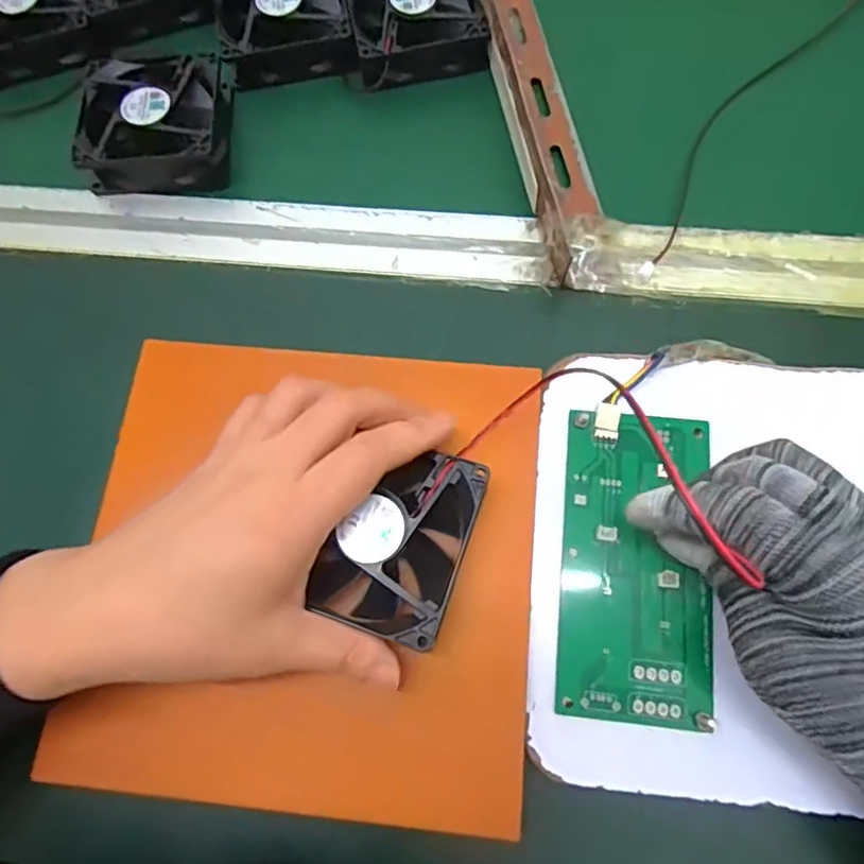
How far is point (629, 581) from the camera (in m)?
0.27
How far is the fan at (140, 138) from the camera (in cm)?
36.9
